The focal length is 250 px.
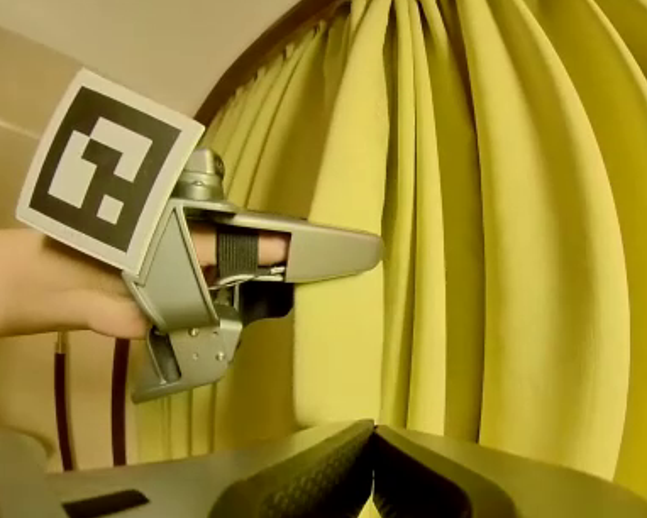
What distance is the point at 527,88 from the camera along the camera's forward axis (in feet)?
0.74

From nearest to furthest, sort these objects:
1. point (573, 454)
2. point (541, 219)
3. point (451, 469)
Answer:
1. point (451, 469)
2. point (573, 454)
3. point (541, 219)

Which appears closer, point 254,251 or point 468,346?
point 254,251

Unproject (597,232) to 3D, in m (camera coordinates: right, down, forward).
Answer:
(0.220, -0.030, 0.138)

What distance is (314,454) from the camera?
0.219 feet

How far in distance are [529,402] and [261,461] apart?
209 mm

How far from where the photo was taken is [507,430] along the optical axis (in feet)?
0.49

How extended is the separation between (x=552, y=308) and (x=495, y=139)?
0.613 feet

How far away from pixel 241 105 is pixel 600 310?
1.15m

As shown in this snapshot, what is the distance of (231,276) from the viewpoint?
136mm

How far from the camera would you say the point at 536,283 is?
0.550ft

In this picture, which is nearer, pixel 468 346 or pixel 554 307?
pixel 554 307

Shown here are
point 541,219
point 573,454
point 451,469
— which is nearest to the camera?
point 451,469

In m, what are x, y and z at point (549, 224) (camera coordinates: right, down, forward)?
(0.197, -0.037, 0.173)

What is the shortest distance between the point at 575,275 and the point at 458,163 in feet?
0.58

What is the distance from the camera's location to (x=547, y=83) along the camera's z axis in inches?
7.84

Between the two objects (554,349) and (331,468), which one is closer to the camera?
(331,468)

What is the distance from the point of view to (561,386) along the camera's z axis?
0.13 meters

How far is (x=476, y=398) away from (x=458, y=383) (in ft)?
0.08

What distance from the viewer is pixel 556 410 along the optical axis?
0.13 m

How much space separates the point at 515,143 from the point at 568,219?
0.10 m

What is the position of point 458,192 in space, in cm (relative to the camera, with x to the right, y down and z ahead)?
(14.6, -7.8, 25.6)

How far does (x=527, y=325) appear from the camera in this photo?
16.3 centimetres
